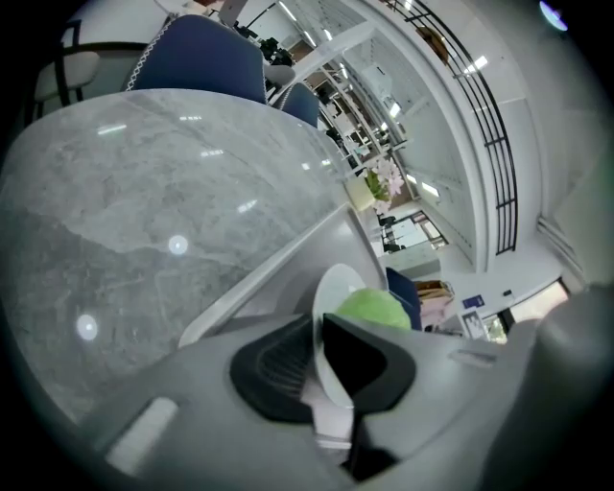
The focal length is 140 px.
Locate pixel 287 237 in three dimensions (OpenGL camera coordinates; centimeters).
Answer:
(-3.3, 0.9, -17.9)

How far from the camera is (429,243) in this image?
3.812 m

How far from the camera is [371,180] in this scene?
463 mm

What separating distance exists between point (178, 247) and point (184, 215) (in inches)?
1.12

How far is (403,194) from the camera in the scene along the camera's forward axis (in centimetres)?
523.7

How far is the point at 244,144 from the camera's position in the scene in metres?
0.173

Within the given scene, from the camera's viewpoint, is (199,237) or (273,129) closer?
(199,237)

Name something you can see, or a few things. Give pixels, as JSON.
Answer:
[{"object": "dish", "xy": [334, 287]}, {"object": "green vegetable", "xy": [372, 306]}]

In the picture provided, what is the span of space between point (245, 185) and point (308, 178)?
0.570 ft

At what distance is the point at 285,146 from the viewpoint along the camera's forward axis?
0.269 m

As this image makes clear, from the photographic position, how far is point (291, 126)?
34.6 centimetres

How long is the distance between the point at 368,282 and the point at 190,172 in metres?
0.362

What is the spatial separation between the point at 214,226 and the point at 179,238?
0.031m

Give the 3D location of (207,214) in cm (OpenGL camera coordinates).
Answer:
(-9.3, 2.7, -10.9)

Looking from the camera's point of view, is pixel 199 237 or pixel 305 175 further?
pixel 305 175

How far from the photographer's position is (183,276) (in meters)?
0.081

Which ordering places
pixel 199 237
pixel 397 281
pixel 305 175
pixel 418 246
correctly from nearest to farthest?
pixel 199 237, pixel 305 175, pixel 397 281, pixel 418 246

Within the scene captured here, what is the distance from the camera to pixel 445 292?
7.906 ft
